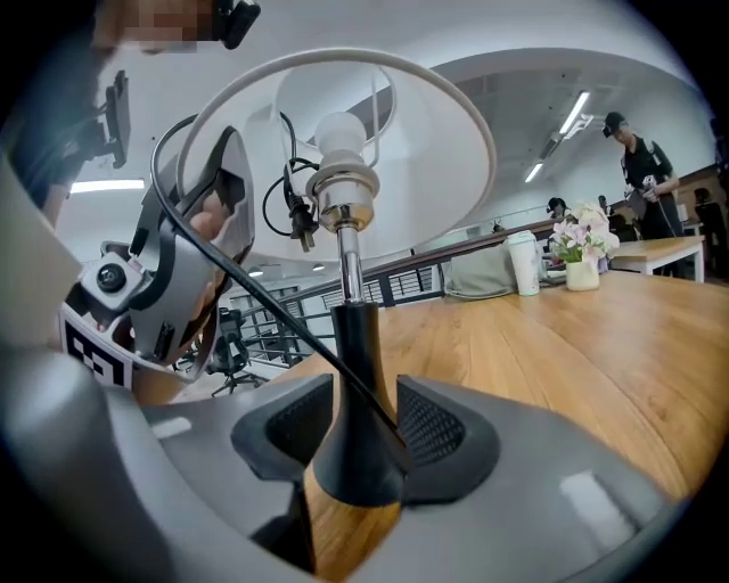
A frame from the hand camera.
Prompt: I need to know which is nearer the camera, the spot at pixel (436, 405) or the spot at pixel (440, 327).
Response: Closer: the spot at pixel (436, 405)

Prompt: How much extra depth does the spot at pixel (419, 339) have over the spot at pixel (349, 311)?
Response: I'd say 10.1 inches.

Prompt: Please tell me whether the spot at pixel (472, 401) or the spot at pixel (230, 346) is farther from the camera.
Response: The spot at pixel (230, 346) is the more distant one.

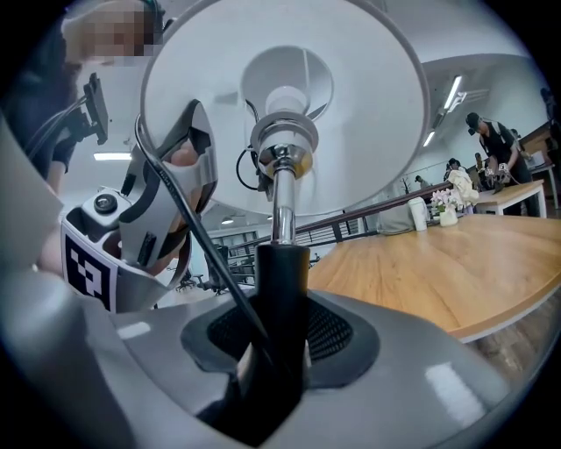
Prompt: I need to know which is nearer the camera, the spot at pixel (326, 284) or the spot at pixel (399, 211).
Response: Closer: the spot at pixel (326, 284)

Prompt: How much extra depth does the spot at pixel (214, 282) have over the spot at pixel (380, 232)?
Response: I'd say 40.6 inches.

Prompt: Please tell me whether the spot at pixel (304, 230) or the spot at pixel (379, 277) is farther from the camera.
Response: The spot at pixel (304, 230) is the more distant one.

